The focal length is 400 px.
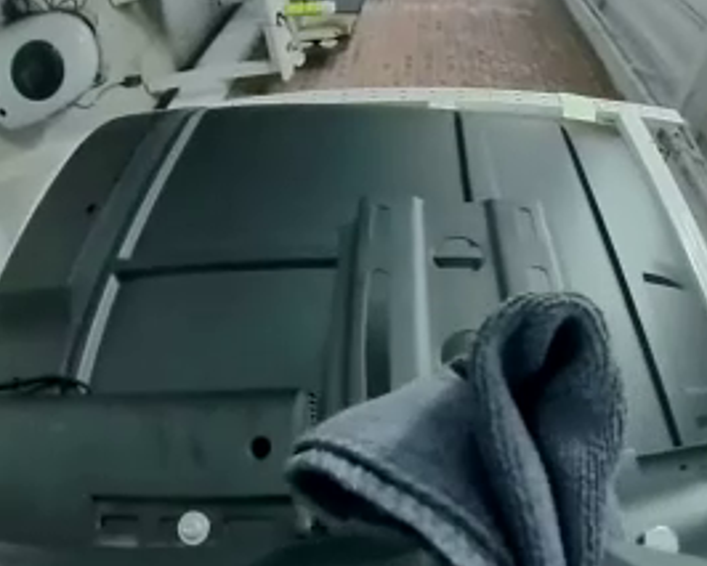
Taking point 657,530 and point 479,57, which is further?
point 479,57

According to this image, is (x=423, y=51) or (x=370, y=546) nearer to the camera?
(x=370, y=546)

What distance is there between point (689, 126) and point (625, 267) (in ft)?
7.229

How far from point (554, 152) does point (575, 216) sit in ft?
0.373

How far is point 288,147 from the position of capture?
464 millimetres

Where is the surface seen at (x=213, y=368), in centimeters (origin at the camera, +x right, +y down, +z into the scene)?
(-10.2, 5.8, 30.4)

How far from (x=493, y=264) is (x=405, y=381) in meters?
0.089

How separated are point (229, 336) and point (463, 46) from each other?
2.664 meters

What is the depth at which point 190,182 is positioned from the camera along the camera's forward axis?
44.4 centimetres

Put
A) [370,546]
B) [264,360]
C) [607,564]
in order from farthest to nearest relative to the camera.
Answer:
[264,360] > [370,546] > [607,564]

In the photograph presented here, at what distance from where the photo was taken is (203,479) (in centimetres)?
22.7

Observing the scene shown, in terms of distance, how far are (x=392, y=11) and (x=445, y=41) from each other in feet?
2.009

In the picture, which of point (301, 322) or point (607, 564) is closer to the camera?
point (607, 564)

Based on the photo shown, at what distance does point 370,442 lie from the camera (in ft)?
0.300

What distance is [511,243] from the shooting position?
234mm

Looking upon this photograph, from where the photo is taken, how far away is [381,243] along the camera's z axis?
245mm

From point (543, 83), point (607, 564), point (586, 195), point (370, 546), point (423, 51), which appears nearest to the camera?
point (607, 564)

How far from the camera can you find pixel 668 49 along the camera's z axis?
1859 millimetres

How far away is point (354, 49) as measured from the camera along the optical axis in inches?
95.83

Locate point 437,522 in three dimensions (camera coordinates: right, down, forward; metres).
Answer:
(0.014, 0.049, 0.075)

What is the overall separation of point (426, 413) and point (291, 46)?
2.324 m

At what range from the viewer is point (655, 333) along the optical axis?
278 mm

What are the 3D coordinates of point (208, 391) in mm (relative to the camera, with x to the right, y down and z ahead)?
(-102, 71, 289)
